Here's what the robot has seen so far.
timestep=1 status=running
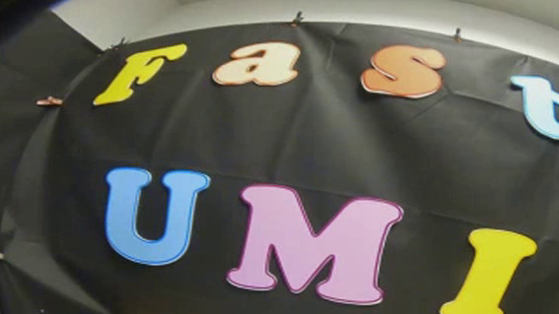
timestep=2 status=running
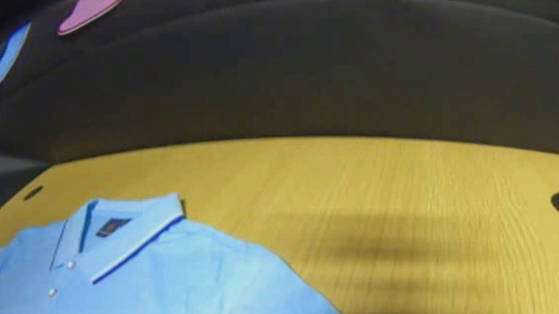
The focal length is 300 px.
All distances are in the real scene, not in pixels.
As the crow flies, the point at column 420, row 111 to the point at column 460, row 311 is 289 mm.
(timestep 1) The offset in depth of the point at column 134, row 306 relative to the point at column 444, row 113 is 114 mm.
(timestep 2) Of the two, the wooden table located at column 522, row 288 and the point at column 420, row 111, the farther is the point at column 420, row 111.
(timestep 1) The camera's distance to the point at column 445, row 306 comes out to 534 mm.
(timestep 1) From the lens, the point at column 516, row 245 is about 506 mm away.
